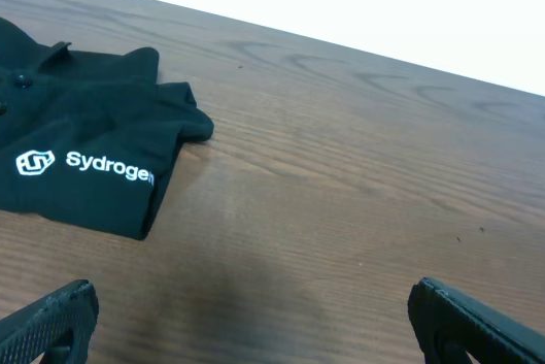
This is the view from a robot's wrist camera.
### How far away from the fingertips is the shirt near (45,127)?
Straight-line range from the fingertips to the shirt near (45,127): 22.6 centimetres.

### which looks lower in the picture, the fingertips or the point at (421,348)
The point at (421,348) is lower in the picture.

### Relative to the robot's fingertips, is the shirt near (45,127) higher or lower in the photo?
In the photo, the shirt near (45,127) appears higher than the robot's fingertips.

